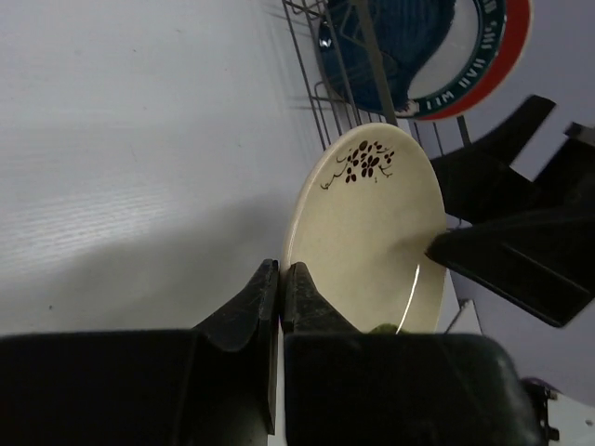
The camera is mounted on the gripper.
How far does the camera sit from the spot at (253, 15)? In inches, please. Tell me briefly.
Estimated at 15.1 in.

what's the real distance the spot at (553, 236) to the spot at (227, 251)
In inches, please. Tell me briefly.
It's about 8.8 in.

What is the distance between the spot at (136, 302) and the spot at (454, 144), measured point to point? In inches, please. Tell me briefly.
Straight line: 24.6 in.

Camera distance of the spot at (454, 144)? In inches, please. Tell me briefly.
Its depth is about 26.6 in.

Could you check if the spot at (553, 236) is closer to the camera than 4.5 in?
No.

